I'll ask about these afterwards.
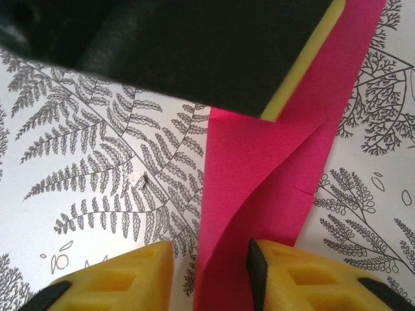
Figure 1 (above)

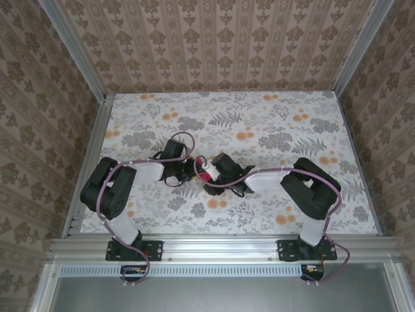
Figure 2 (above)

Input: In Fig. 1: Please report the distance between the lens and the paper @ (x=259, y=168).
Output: ~3.8 inches
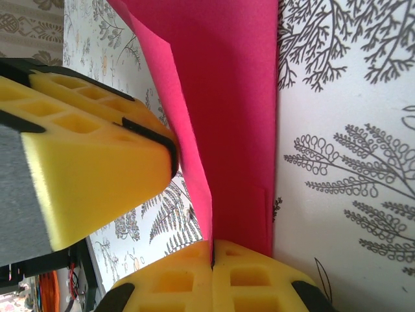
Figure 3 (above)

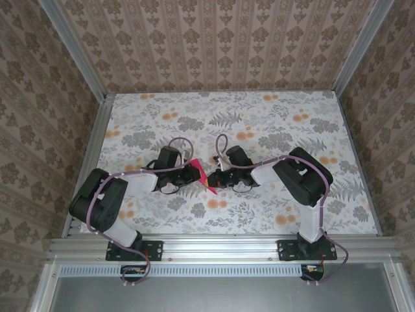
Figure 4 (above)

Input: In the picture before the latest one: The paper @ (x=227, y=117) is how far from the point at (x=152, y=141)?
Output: ~1.0 inches
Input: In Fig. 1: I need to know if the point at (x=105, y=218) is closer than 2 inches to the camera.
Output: No
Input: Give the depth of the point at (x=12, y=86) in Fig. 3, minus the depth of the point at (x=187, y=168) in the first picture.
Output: -1.1 inches
